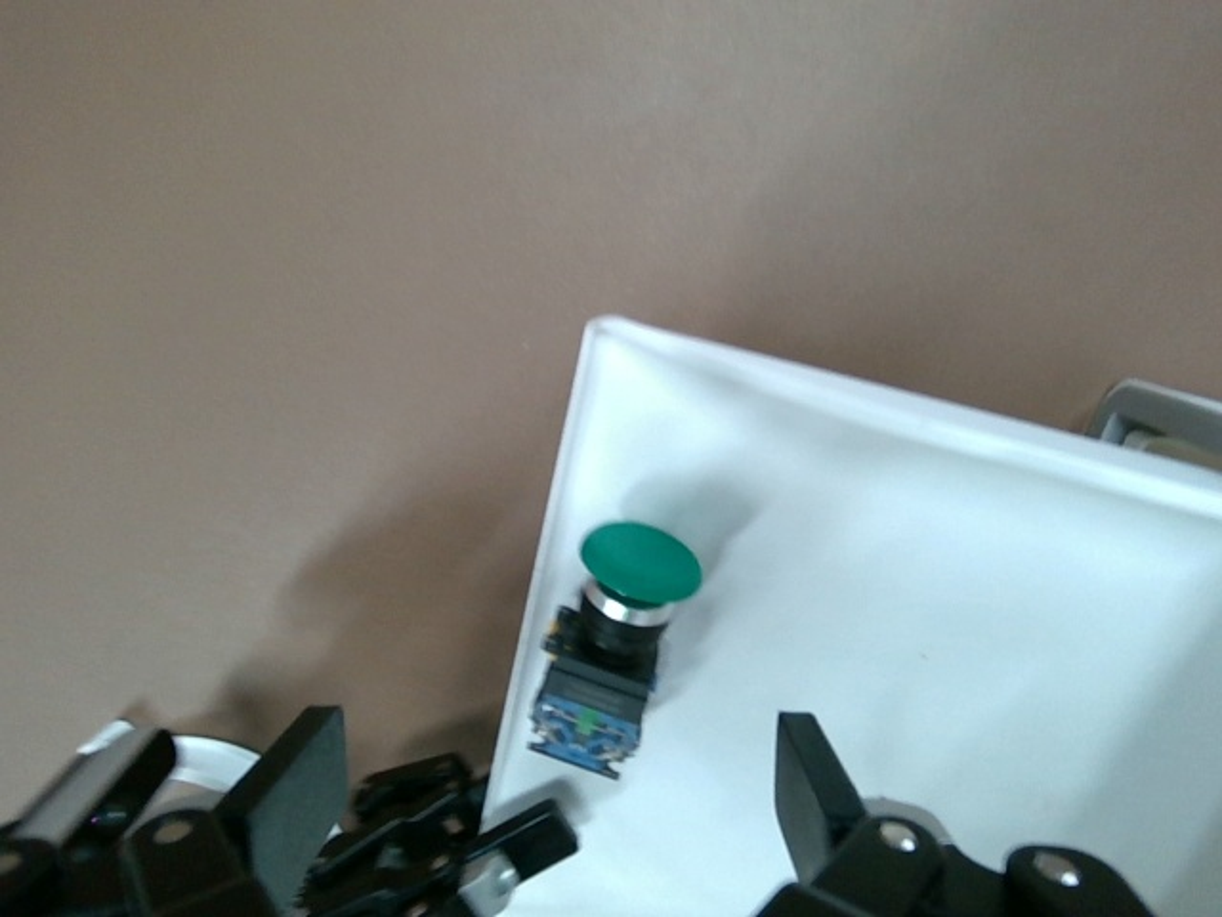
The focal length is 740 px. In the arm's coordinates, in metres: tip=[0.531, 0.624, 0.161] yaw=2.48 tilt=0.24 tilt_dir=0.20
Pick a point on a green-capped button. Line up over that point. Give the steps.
Green-capped button: at (638, 562)
Where the gripper would land: (615, 581)
Offset right in the image ≈ 0.006 m
Offset up in the image ≈ 0.005 m
Image right, in the arm's axes = (cos(yaw), sin(yaw)) = (cos(2.48), sin(2.48)) = (-0.789, 0.614)
Image up, in the arm's axes = (-sin(yaw), cos(yaw)) = (-0.614, -0.789)
Move = offset right × image right + offset up × image up = 0.006 × (-0.789, 0.614) + 0.005 × (-0.614, -0.789) = (-0.008, 0.000) m
Goal = tip + move = (0.531, 0.624) + (-0.008, 0.000) = (0.523, 0.624) m
Length of the move = √((-0.008)² + 0.000²) = 0.008 m
Lined up before the move (within 0.02 m)? 0.008 < 0.02, so yes
